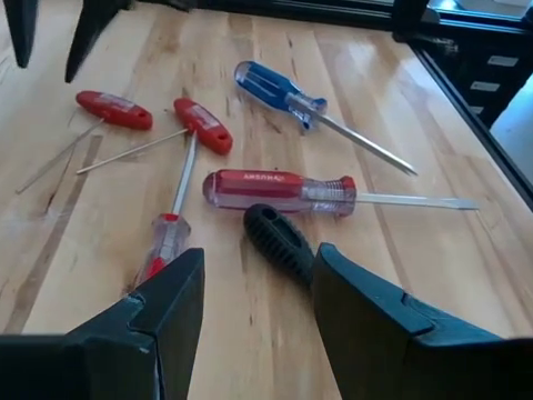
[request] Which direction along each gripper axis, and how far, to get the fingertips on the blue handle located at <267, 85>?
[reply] 1.1 in right / 1.7 in up / 11.0 in forward.
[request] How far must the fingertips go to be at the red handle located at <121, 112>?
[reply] Roughly 9.7 in.
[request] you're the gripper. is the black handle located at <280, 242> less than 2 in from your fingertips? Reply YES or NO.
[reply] NO.
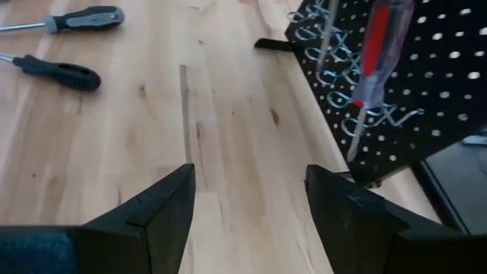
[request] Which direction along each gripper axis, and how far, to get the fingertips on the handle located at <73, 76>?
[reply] 7.2 in left / 0.3 in up / 7.9 in forward.
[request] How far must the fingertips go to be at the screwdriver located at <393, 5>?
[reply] Roughly 7.9 in.
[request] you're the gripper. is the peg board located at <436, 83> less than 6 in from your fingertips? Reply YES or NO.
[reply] NO.
